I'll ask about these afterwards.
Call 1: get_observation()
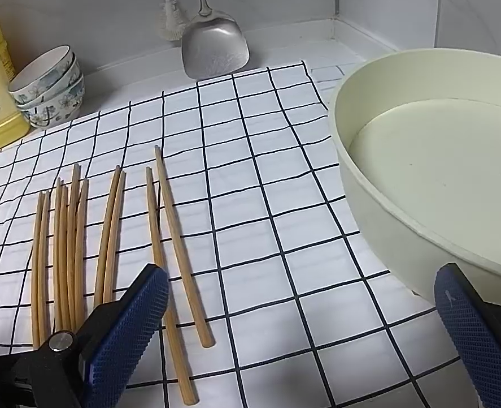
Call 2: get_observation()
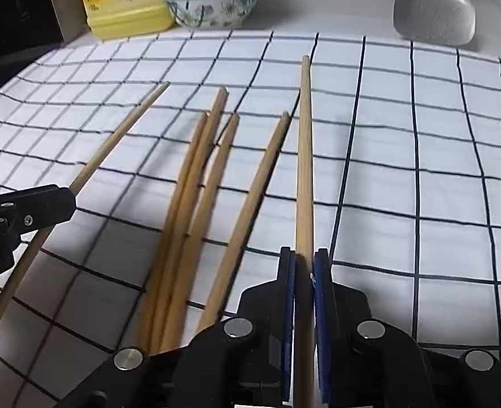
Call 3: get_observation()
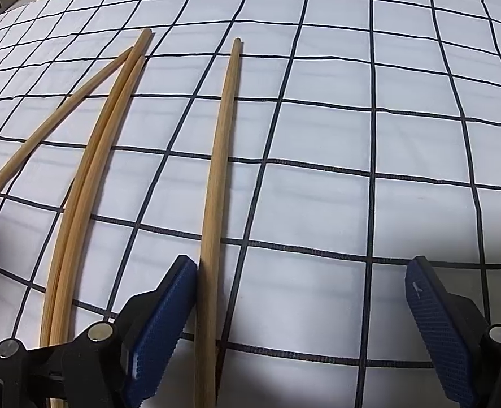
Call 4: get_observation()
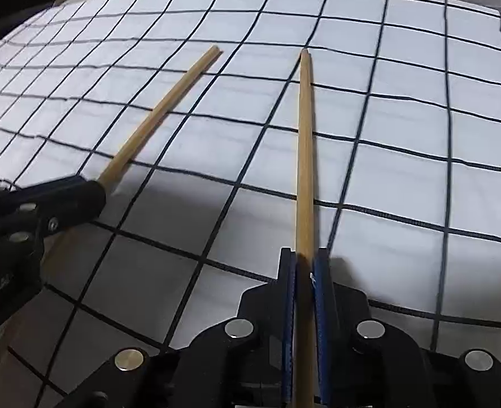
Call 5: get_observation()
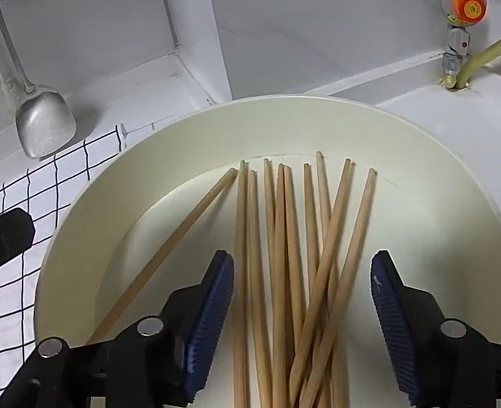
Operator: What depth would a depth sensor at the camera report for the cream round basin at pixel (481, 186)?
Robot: 17.6 cm
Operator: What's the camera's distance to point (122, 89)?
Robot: 51.1 cm
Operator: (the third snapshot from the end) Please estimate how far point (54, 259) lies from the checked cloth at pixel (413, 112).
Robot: 18.2 cm
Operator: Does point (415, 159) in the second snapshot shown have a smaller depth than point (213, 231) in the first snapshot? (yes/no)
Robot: yes
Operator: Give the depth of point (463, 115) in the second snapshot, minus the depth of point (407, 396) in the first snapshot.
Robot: 8.1 cm
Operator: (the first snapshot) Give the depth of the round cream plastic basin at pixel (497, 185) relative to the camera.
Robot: 23.2 cm
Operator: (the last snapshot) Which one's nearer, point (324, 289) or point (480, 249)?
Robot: point (480, 249)
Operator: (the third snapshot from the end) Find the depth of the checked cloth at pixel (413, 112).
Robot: 15.4 cm
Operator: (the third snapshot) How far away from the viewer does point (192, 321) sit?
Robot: 11.8 cm
